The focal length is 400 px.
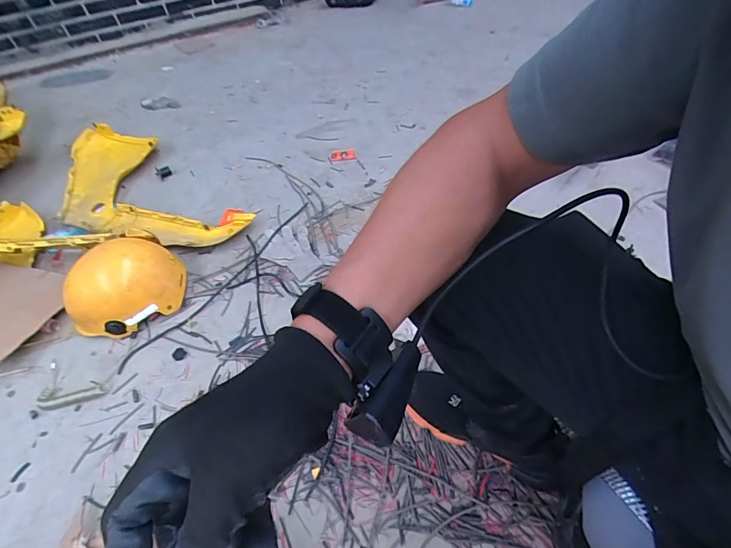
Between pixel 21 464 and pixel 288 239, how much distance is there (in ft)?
2.215

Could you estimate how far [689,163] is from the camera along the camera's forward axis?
0.226 meters

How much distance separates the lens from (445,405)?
0.642 m

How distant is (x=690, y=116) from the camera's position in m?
0.209

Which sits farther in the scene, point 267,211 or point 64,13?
point 64,13

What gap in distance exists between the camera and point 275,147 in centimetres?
135.2

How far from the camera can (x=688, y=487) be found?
12.31 inches

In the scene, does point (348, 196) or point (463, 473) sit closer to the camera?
point (463, 473)

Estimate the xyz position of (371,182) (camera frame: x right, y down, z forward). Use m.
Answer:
(0.017, -0.267, 1.159)

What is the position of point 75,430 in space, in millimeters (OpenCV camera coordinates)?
(-545, 294, 745)

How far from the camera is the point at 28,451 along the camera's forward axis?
73.3 centimetres

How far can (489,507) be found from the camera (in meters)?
0.601

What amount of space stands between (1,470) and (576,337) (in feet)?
3.164

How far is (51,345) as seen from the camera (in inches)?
34.33

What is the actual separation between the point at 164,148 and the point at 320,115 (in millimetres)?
559

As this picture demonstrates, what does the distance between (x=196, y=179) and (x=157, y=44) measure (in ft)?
5.009

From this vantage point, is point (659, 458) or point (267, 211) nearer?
point (659, 458)

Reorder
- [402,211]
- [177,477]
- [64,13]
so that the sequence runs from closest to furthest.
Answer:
1. [177,477]
2. [402,211]
3. [64,13]

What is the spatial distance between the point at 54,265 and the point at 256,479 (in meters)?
1.126

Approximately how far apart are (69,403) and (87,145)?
40.59 inches

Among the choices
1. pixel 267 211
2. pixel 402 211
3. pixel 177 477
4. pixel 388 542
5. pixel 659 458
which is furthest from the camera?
pixel 267 211

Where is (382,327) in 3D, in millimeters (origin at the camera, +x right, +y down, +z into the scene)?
(10, 33, 246)

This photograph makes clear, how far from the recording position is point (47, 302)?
2.998 ft
